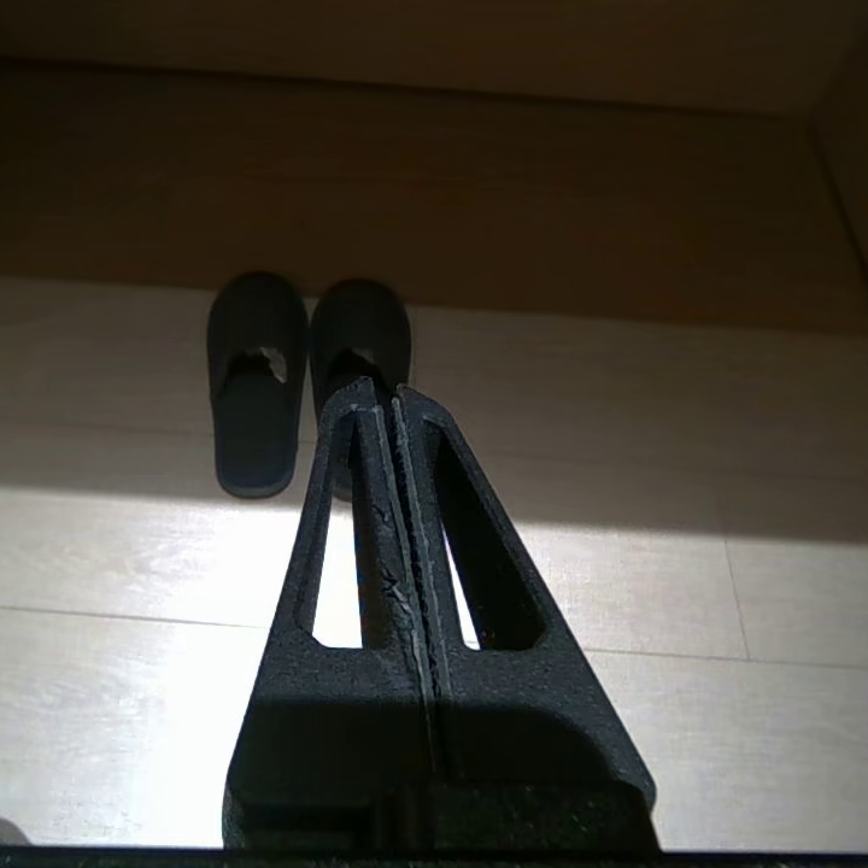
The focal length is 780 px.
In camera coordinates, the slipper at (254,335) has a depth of 81.1 centimetres.
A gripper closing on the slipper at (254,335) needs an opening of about 9.7 centimetres.
